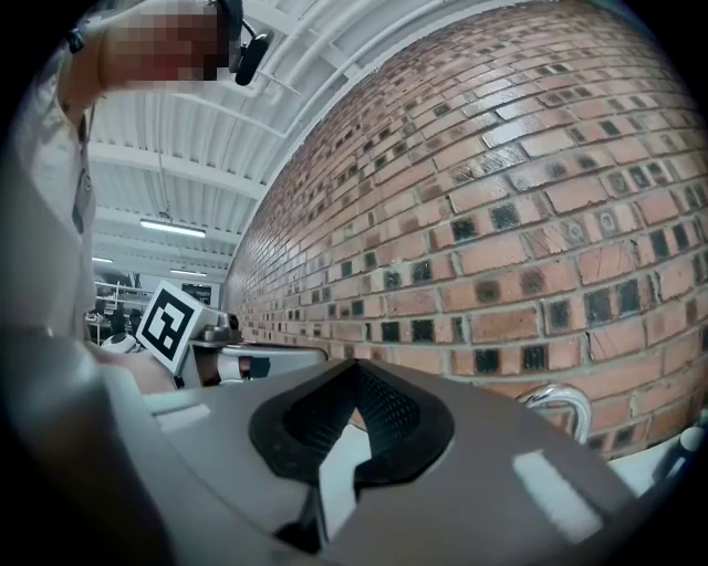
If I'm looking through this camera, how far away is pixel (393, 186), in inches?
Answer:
16.0 inches.
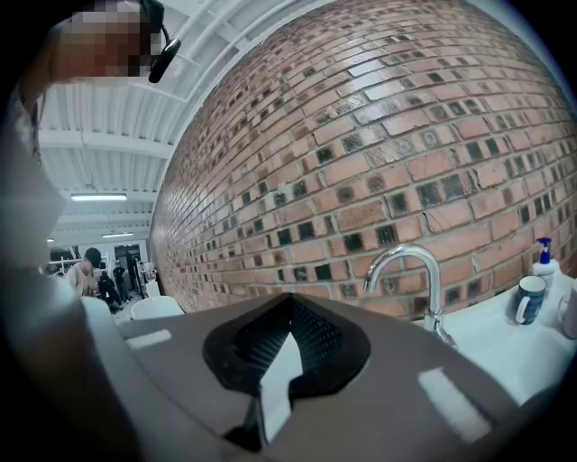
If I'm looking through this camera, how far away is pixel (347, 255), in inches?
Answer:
12.7 inches.
